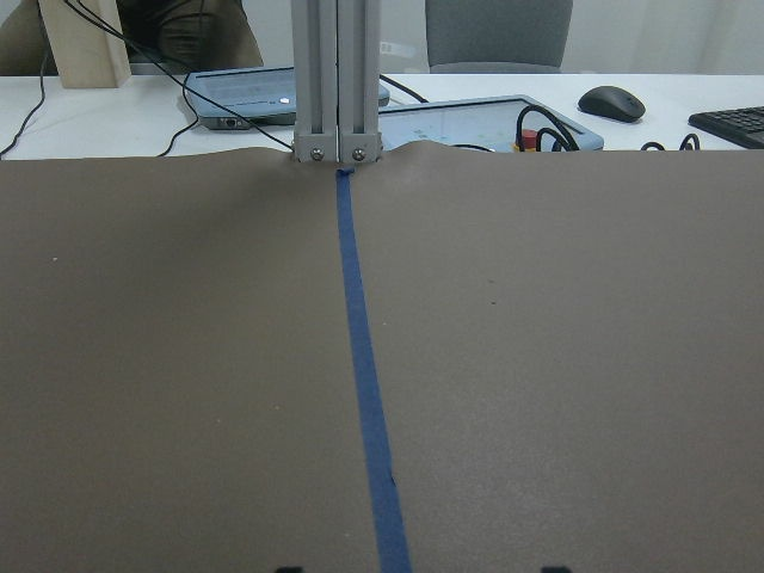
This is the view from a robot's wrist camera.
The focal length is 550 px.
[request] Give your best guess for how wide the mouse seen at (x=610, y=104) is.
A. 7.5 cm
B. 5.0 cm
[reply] B
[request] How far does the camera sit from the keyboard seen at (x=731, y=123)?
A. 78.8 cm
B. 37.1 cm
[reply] A
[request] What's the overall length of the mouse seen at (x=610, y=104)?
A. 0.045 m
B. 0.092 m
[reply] B
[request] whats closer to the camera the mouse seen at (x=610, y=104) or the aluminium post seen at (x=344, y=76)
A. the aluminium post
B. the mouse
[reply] A
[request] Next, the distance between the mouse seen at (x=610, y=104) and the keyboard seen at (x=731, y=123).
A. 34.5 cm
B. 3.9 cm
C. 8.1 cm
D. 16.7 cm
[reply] D
